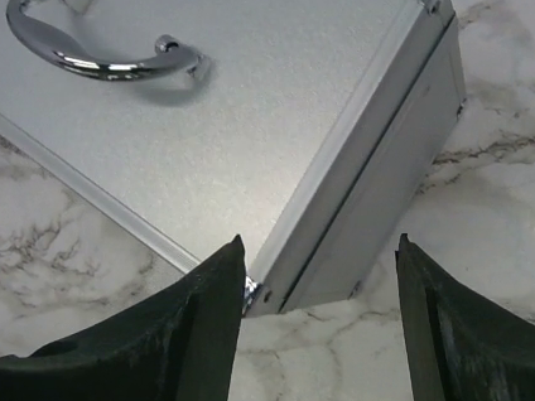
Robot, how far are your fingertips from the box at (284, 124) in meters?
My estimate: 0.071 metres.
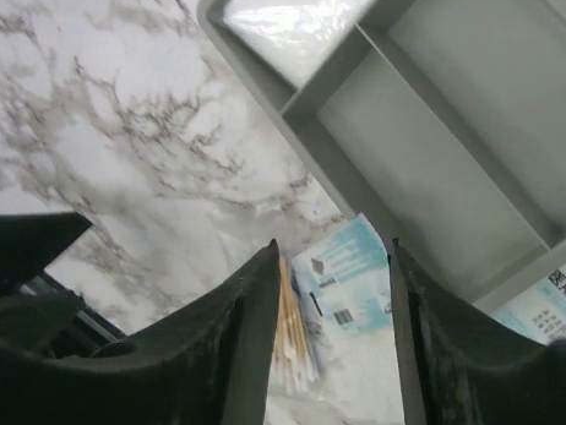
Robot, how far are your fingertips from the tray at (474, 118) in meters?
My estimate: 0.134 metres.
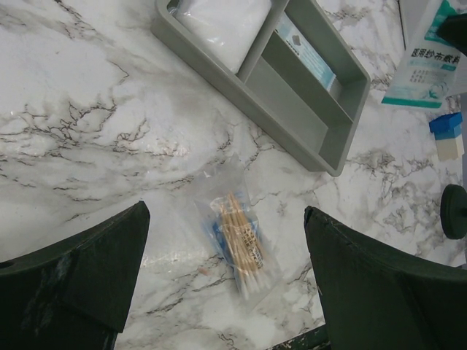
Robot, how far are your fingertips from the small packet at (229, 220) in meters?
My estimate: 0.108 metres.
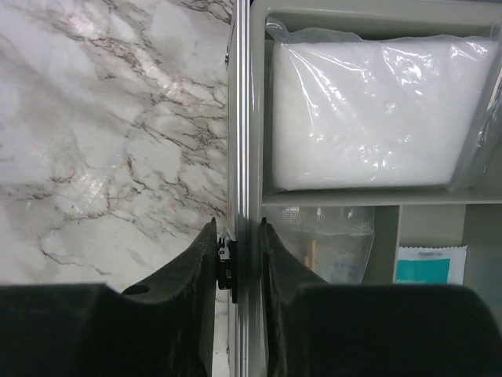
Robot, how far are your fingertips from the small packet at (420, 265) in meters?
My estimate: 0.174 metres.
